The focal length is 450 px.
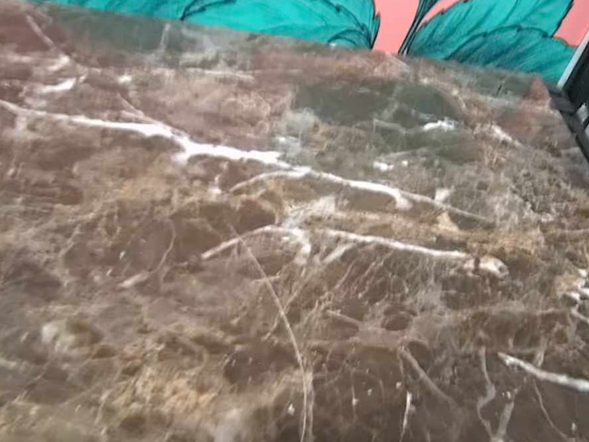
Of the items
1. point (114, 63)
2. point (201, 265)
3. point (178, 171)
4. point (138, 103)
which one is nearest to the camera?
point (201, 265)

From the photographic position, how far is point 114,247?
23.2 centimetres

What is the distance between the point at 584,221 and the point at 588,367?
108 mm

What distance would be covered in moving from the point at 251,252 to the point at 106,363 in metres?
0.08

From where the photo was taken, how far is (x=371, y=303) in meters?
0.22

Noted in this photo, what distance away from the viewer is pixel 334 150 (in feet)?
0.99

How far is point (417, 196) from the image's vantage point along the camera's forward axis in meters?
0.28

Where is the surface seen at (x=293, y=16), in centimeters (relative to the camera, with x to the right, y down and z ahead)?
(0.3, -16.5, 42.4)

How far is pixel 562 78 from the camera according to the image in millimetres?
444

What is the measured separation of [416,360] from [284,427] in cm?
6.9

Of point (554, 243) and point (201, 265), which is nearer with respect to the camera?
point (201, 265)

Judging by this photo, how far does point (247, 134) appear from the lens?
11.95 inches

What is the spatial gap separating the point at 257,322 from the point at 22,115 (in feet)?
0.64

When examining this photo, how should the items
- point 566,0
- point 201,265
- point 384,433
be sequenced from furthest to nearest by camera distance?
point 566,0 > point 201,265 > point 384,433

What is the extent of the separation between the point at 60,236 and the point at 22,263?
0.02 meters

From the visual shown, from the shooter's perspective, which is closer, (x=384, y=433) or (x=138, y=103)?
(x=384, y=433)

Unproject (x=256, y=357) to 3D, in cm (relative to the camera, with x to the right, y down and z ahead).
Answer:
(-1.6, 5.8, 19.7)

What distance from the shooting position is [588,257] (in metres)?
0.26

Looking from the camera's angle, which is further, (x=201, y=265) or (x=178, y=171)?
(x=178, y=171)

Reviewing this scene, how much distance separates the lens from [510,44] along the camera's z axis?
428 millimetres

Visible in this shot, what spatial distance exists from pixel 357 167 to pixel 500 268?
0.347ft

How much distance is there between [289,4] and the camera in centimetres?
41.7

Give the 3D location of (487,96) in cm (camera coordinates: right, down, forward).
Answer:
(15.9, -9.3, 36.6)
